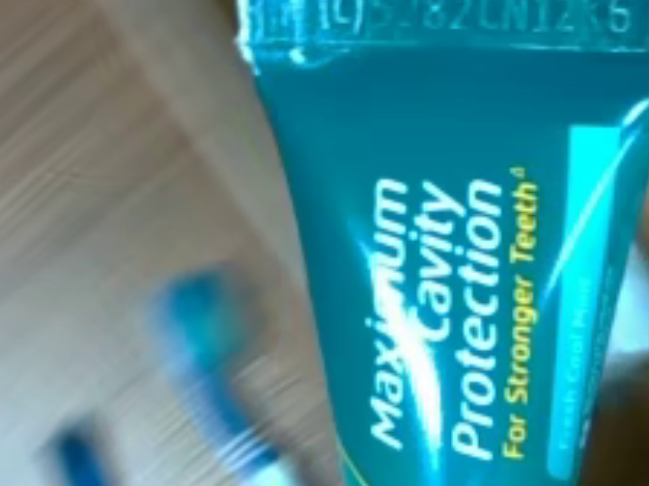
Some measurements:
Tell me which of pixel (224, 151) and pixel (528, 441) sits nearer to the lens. Pixel (528, 441)
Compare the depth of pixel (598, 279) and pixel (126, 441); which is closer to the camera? Pixel (598, 279)
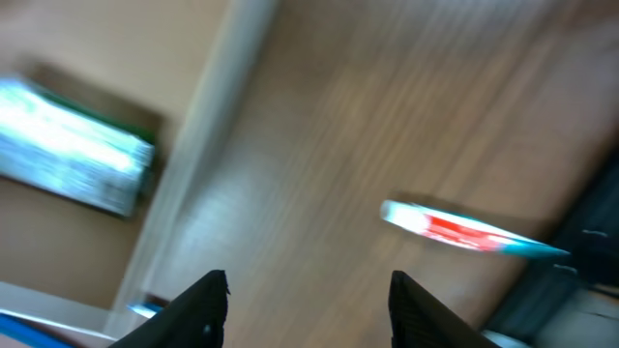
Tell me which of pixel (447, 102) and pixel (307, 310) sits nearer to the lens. Pixel (447, 102)
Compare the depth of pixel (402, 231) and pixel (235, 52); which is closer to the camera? Pixel (235, 52)
